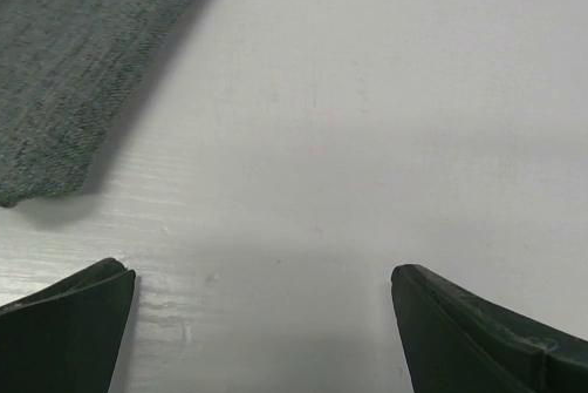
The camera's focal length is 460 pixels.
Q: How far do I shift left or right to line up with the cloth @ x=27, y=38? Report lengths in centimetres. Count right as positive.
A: -8.5
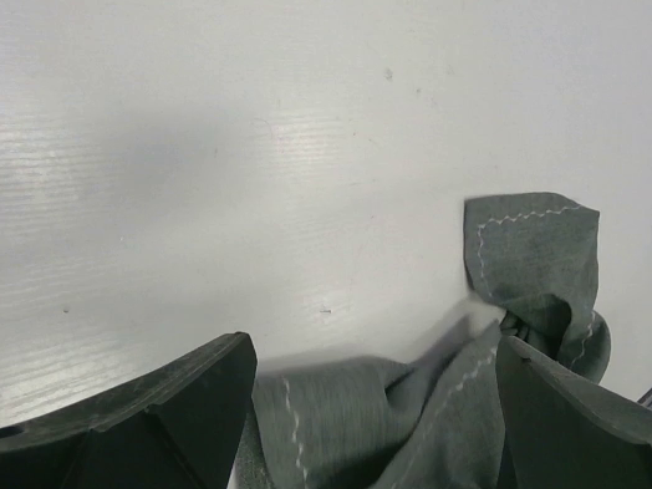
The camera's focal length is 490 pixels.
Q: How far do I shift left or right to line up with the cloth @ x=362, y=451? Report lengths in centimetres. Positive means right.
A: -1.5
